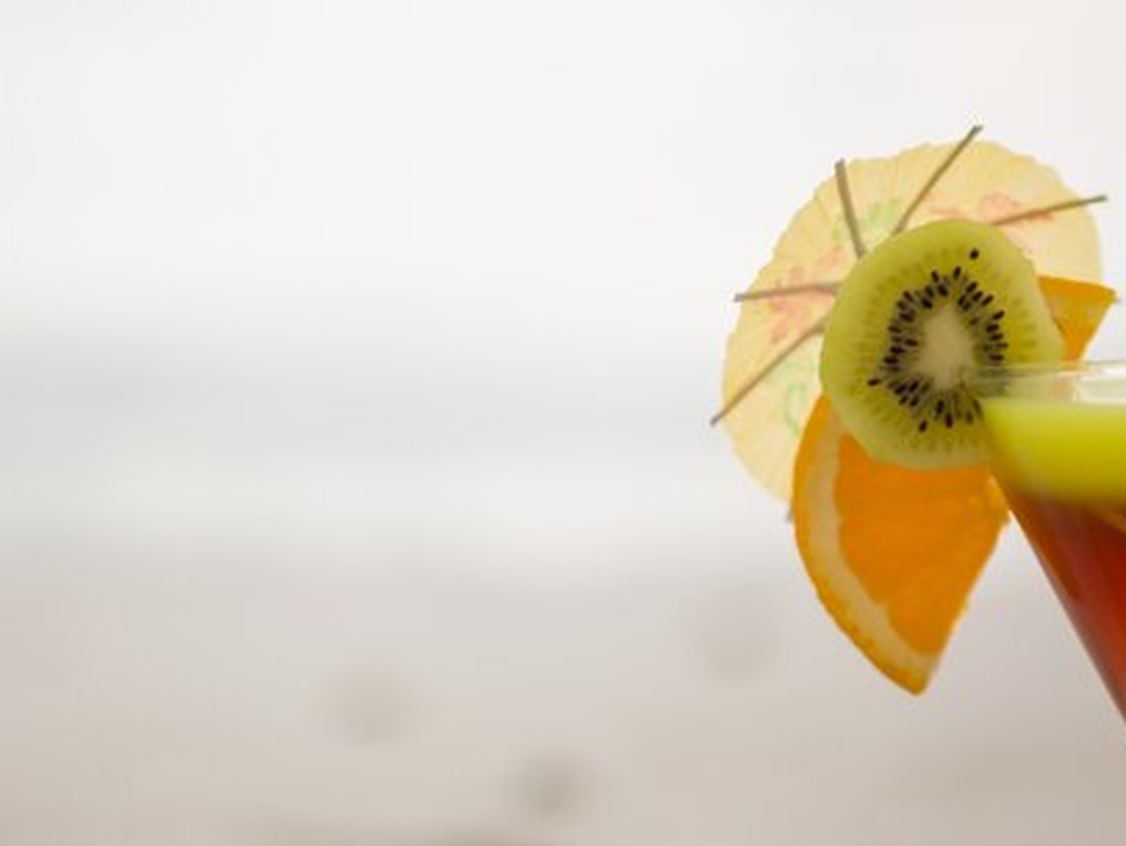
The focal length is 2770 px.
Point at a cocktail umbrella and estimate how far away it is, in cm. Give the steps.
Location: (852, 234)
Opposite edges: (716, 414), (1033, 159)
Span in pixels = √((1033 - 716)² + (414 - 159)²) = 407 px
Actual span ≈ 7.4 cm
Depth = focal length · actual span / span in pixels = 2770 · 7.4 / 407 = 50.4 cm
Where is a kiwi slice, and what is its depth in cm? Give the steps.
Location: (930, 339)
Opposite edges: (866, 450), (999, 231)
Span in pixels = √((999 - 866)² + (450 - 231)²) = 256 px
Actual span ≈ 4.5 cm
Depth = focal length · actual span / span in pixels = 2770 · 4.5 / 256 = 48.7 cm
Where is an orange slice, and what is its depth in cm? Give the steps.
Location: (905, 525)
Opposite edges: (838, 625), (1066, 281)
Span in pixels = √((1066 - 838)² + (625 - 281)²) = 413 px
Actual span ≈ 7.5 cm
Depth = focal length · actual span / span in pixels = 2770 · 7.5 / 413 = 50.3 cm
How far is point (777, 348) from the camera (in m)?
0.505
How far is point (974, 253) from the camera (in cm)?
48.4
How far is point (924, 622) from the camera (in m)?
0.510
